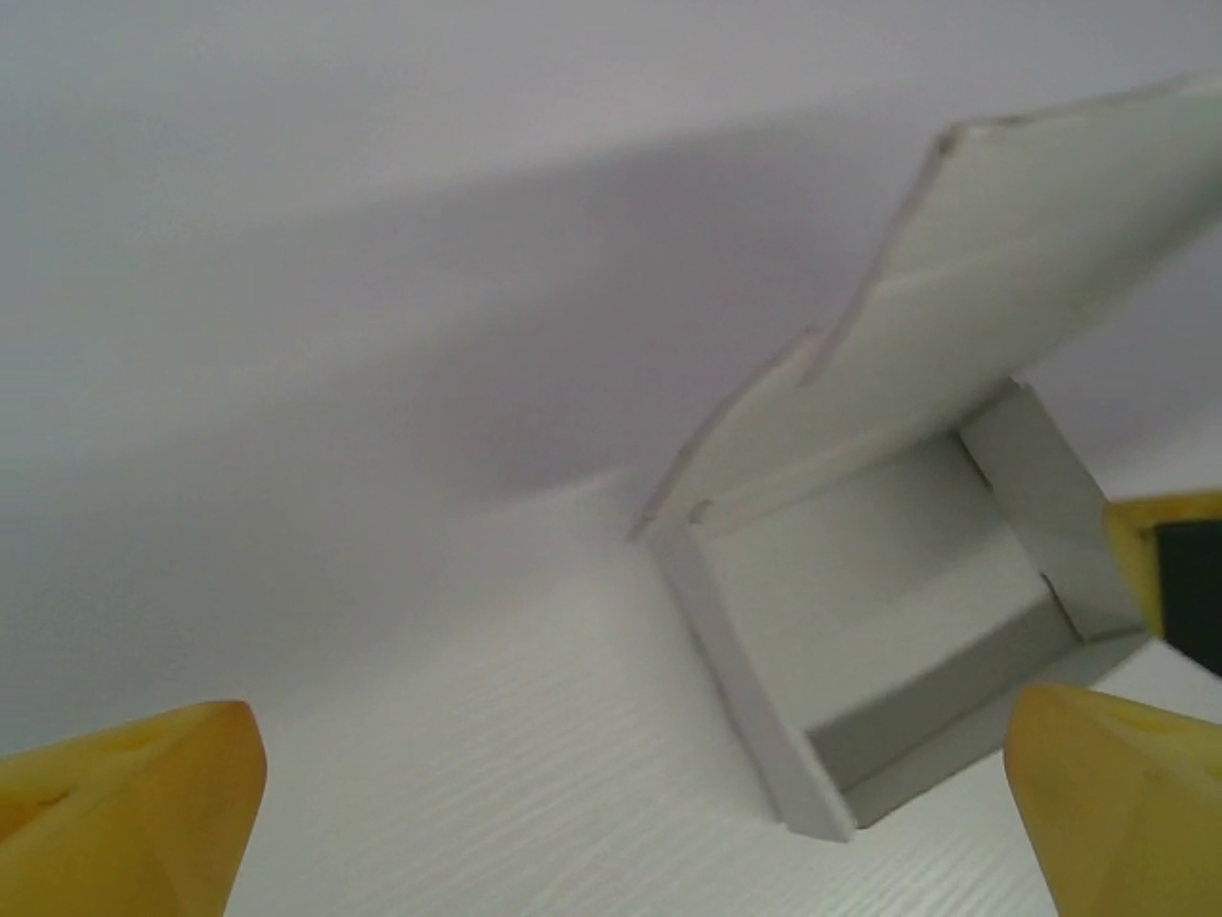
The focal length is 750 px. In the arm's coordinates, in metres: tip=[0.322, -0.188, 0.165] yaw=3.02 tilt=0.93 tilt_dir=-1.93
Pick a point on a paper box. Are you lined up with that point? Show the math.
Paper box: pixel (898, 612)
Where the gripper would land if lowered vertically: (469, 775)
Offset right in the image ~ 0.158 m
Offset up in the image ~ 0.060 m
Image right, in the arm's axes = (cos(yaw), sin(yaw)) = (cos(3.02), sin(3.02)) = (-0.993, 0.121)
Image up, in the arm's axes = (-sin(yaw), cos(yaw)) = (-0.121, -0.993)
Move = offset right * image right + offset up * image up = 0.158 * (-0.993, 0.121) + 0.060 * (-0.121, -0.993) = (-0.164, -0.040) m
Goal = tip + move = (0.322, -0.188) + (-0.164, -0.040) = (0.158, -0.228) m
Length of the move = sqrt((-0.164)**2 + (-0.040)**2) = 0.169 m
Lined up (within 0.02 m)? 0.169 >= 0.02, so no
